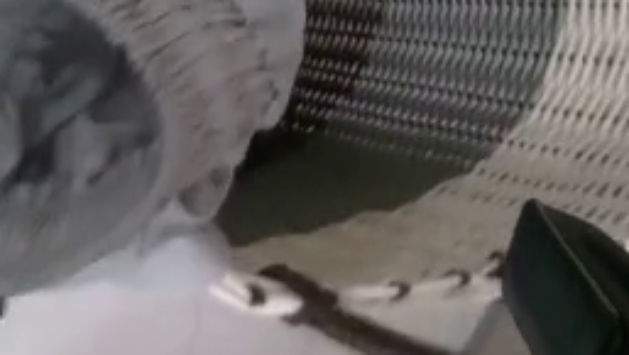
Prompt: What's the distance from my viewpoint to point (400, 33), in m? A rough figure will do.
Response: 0.69 m.

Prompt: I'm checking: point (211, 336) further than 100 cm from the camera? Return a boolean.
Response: False

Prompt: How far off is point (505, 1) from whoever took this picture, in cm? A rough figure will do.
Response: 63 cm.

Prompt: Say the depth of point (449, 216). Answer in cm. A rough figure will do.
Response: 49 cm.

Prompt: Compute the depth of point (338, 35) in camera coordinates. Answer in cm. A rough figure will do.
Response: 72 cm.

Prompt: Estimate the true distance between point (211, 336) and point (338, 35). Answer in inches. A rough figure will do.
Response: 14 in.

